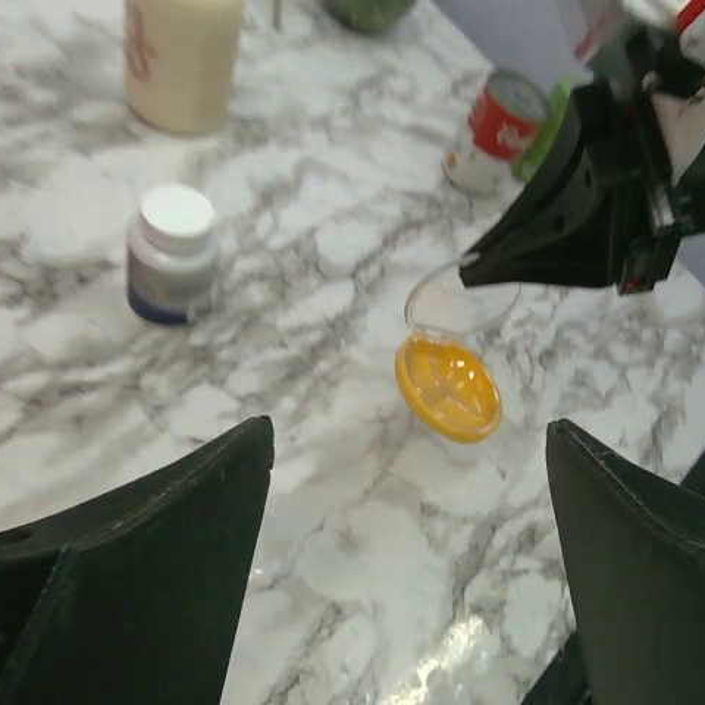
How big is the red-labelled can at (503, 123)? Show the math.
Actual span ≈ 11.6 cm
Opposite edges: (466, 190), (528, 80)
Apparent span = √((528 − 466)² + (190 − 80)²) = 126 px
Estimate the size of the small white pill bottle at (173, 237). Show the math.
Actual span ≈ 8.8 cm
Opposite edges: (171, 324), (175, 184)
Apparent span = √((175 − 171)² + (324 − 184)²) = 140 px
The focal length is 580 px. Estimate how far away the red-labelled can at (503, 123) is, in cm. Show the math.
Distance from the camera = focal length × actual span / apparent span = 580 × 11.6 / 126 = 53.4 cm
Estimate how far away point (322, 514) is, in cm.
35.4
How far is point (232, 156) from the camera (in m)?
0.474
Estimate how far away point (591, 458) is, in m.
0.110
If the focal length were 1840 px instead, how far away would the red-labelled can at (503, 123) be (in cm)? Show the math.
Distance from the camera = focal length × actual span / apparent span = 1840 × 11.6 / 126 = 169.4 cm
